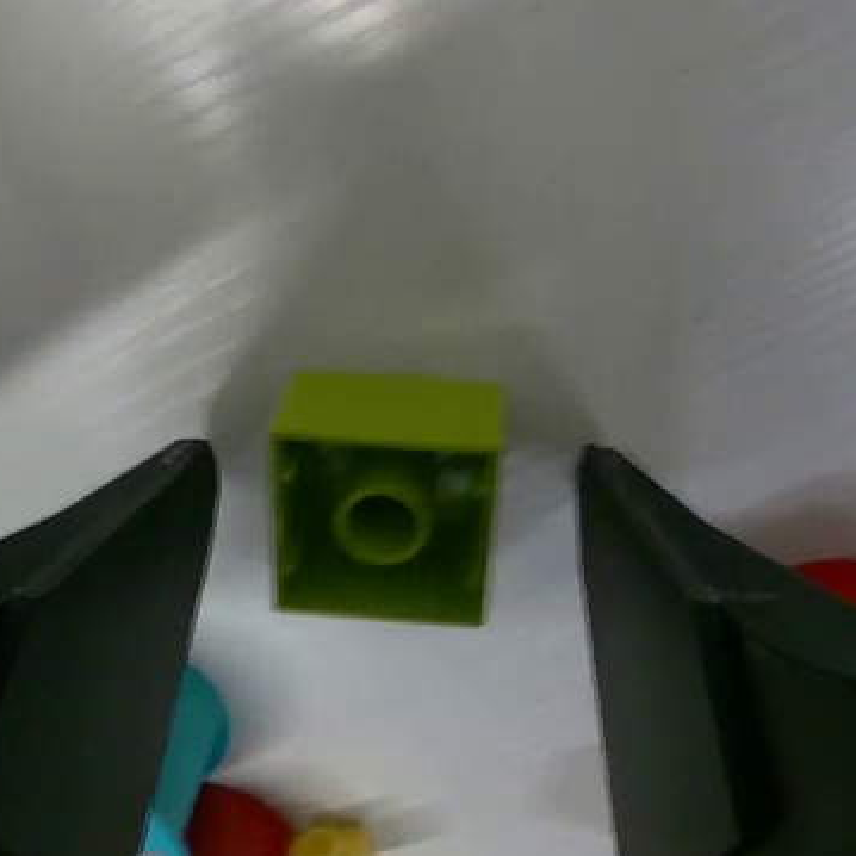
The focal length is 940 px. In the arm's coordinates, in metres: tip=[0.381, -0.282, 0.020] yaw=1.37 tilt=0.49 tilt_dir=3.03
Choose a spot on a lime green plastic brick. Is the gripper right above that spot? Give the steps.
Lime green plastic brick: pixel (387, 461)
Where the gripper would land: (384, 468)
Error right in the image ≈ 0.001 m
Error up in the image ≈ 0.009 m
Image right, in the arm's axes = (cos(yaw), sin(yaw)) = (cos(1.37), sin(1.37)) = (0.199, 0.980)
Image up, in the arm's axes = (-sin(yaw), cos(yaw)) = (-0.980, 0.199)
Move = error right · image right + error up · image up = 0.001 · (0.199, 0.980) + 0.009 · (-0.980, 0.199) = (-0.009, 0.003) m
Goal = tip + move = (0.381, -0.282) + (-0.009, 0.003) = (0.372, -0.279) m
Distance to move = √((-0.009)² + 0.003²) = 0.009 m
Lined up (within 0.02 m)? 0.009 < 0.02, so yes
